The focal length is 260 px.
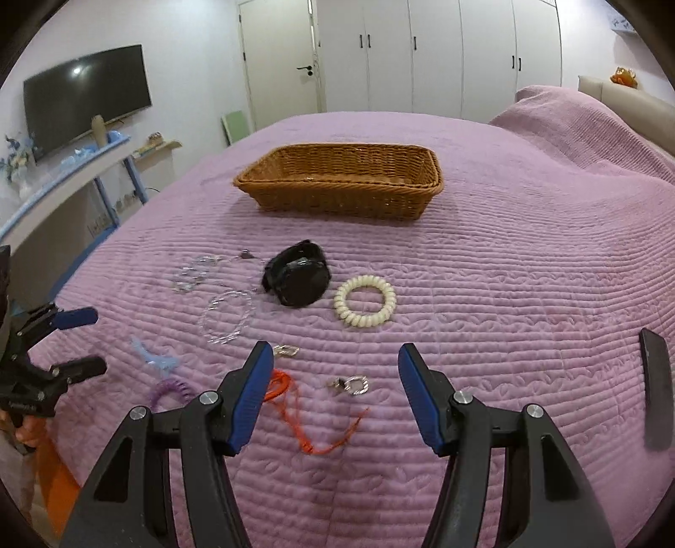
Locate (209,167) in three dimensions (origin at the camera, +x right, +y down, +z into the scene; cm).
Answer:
(-36.7, -32.9, 63.0)

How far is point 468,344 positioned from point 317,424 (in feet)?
0.448

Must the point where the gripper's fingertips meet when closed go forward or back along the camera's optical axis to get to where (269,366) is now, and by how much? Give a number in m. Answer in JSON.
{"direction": "back", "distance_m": 0.021}

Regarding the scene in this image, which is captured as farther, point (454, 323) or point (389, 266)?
point (389, 266)

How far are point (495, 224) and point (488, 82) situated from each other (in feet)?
6.819

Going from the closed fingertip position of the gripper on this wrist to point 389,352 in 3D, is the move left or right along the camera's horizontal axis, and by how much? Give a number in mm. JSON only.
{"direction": "right", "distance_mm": 40}

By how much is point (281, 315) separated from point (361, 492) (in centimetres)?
16.2

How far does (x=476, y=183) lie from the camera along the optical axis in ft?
1.435

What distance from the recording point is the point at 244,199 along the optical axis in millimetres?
421

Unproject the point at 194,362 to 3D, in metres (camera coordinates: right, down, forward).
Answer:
(-0.124, 0.071, 0.194)

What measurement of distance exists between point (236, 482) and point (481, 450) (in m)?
0.155

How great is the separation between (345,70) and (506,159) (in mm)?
1721

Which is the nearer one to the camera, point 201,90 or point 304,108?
point 201,90

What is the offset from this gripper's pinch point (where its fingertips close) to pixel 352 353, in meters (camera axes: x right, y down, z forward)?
(0.011, 0.020, 0.069)

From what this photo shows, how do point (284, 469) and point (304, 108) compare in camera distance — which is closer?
point (284, 469)

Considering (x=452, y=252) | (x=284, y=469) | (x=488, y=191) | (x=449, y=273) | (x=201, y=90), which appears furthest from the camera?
(x=201, y=90)

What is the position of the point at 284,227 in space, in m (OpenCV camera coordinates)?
(-0.071, -0.072, 0.338)

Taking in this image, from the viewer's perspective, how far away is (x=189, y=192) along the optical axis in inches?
19.56

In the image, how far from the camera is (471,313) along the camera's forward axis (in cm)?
21.6

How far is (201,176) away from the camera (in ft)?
1.882

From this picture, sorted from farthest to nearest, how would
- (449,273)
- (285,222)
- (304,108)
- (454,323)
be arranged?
(304,108) > (285,222) > (449,273) > (454,323)

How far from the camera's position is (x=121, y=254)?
342 millimetres

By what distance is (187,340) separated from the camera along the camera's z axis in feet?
0.689

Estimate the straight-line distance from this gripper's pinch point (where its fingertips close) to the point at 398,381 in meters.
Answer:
0.075

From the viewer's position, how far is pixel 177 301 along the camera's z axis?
24.9 centimetres

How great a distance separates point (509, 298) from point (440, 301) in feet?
0.268

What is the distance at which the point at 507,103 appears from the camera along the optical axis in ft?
4.645
